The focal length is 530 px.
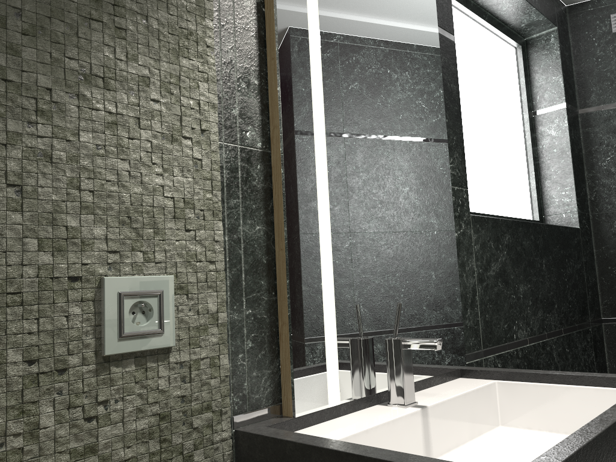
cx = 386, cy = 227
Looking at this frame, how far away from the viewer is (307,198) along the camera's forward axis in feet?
3.93

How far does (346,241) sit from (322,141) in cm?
25

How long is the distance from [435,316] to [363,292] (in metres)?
0.31

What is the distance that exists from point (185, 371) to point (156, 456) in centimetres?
15

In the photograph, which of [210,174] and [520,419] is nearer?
[210,174]

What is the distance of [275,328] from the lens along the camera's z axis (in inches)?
44.9

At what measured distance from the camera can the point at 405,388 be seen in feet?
4.08

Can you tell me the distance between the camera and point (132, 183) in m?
0.94

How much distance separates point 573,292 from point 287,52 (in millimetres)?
1828

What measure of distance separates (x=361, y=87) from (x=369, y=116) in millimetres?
78

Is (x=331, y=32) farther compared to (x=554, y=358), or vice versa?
(x=554, y=358)

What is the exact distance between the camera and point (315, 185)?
1222mm

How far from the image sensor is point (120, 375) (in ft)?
2.89

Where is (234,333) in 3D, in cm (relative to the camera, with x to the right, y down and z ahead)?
(-31, 22, 106)

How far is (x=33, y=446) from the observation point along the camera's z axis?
0.78 m

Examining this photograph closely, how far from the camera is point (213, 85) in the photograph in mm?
1092

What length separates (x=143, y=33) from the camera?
39.0 inches

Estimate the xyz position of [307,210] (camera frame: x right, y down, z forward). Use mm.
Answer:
(-180, -37, 1194)

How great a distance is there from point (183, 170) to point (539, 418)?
1.09m

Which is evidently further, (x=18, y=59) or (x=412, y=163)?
(x=412, y=163)

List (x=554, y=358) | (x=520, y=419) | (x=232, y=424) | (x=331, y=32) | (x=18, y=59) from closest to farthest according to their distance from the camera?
(x=18, y=59), (x=232, y=424), (x=331, y=32), (x=520, y=419), (x=554, y=358)

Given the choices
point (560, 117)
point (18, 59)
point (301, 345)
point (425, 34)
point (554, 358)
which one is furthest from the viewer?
point (560, 117)

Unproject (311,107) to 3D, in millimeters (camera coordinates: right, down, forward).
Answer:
(-177, -284, 1246)
